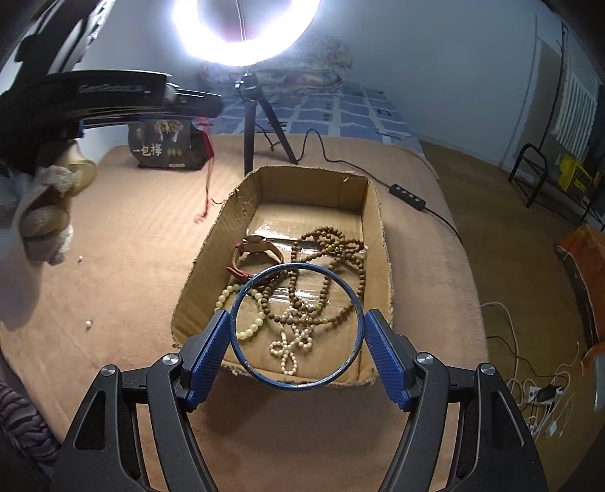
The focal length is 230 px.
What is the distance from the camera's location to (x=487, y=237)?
2.549 feet

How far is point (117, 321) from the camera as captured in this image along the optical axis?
0.223m

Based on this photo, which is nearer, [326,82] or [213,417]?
[213,417]

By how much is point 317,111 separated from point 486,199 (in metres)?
1.035

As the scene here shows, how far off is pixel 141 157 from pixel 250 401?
1.896 feet

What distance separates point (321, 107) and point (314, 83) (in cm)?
26.8

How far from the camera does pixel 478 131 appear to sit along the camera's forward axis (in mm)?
1178

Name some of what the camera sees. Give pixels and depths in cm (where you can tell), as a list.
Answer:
- white pearl string (287, 345)
- thin blue bangle (245, 360)
- pale bead bracelet (250, 329)
- red-strapped watch (261, 246): 27.4 cm
- cord (207, 182)
- brown bead necklace (329, 242)

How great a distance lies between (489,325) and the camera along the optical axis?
52.4 cm

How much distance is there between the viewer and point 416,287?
26.0 centimetres

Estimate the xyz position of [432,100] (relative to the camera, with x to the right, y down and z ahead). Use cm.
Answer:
(92.7, -103.6, 115.0)

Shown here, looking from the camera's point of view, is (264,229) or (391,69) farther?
(391,69)

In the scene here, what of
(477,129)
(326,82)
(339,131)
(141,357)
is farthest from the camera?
(477,129)

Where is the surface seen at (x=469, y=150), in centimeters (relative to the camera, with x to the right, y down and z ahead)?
(134.1, -78.5, 131.6)

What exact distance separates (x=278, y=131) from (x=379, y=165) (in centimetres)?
22.0

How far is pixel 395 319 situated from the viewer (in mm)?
234

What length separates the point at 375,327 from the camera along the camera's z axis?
0.097 meters

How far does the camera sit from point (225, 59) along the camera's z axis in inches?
10.85
